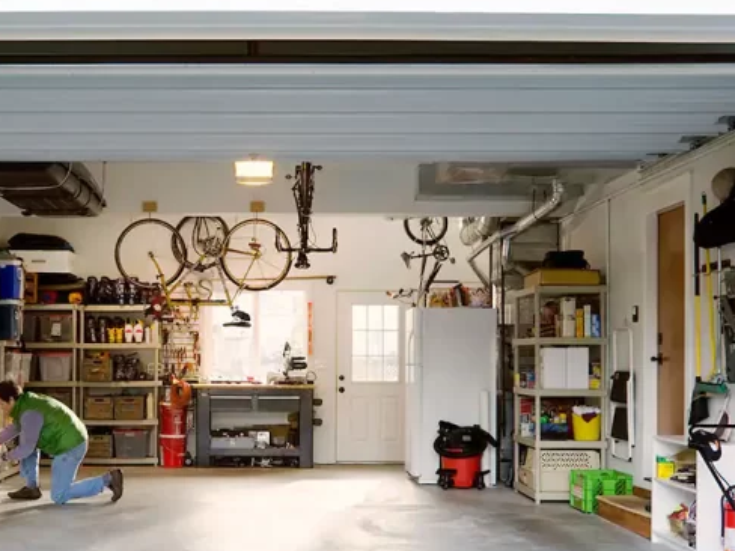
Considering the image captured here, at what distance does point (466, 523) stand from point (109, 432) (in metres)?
5.29

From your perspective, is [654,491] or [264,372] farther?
[264,372]

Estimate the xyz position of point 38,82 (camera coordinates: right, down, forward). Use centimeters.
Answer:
(-146, -86, 467)

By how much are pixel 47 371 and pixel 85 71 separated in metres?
7.83

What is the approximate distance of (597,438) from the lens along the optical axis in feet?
30.3

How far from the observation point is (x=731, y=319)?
6.17 m

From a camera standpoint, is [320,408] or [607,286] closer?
[607,286]

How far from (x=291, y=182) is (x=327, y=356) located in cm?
289

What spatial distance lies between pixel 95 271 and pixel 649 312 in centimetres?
671

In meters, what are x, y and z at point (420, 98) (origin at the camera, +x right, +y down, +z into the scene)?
(0.24, -0.83, 5.15)

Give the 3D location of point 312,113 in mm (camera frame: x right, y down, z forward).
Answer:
(-282, -813, 5419)

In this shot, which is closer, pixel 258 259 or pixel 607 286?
pixel 607 286

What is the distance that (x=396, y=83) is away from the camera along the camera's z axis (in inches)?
190

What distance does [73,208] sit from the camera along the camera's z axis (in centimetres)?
877

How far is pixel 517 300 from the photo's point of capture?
1008 centimetres

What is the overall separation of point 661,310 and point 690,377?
112cm

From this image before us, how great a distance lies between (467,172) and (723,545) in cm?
427

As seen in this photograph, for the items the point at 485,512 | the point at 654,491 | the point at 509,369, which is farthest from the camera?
the point at 509,369

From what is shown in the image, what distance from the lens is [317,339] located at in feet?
40.6

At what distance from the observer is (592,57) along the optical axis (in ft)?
14.7

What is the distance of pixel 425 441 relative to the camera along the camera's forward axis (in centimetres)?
1041

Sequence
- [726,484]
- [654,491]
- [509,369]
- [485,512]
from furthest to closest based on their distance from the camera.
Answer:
1. [509,369]
2. [485,512]
3. [654,491]
4. [726,484]

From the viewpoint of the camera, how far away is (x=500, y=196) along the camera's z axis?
9884mm
